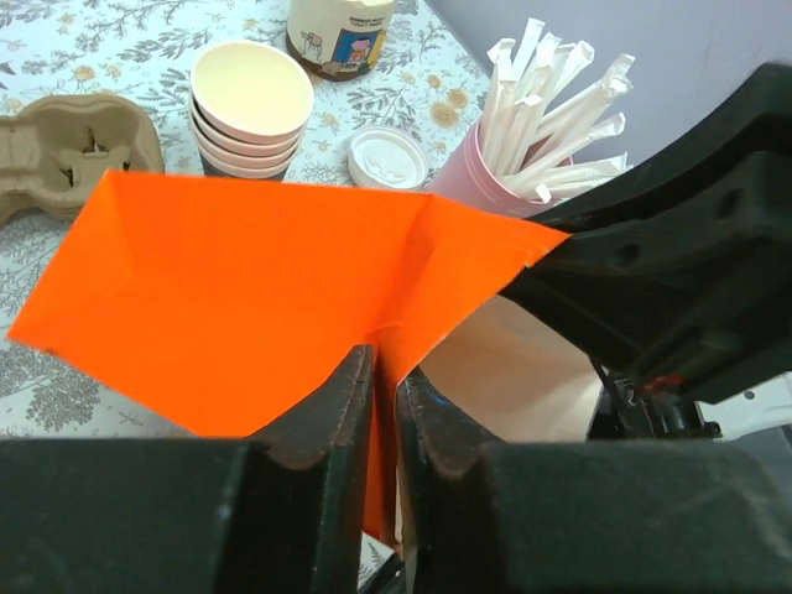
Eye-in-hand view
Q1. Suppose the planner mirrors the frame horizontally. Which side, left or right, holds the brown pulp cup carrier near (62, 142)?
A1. right

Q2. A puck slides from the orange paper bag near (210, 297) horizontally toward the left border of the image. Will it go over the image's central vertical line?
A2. no

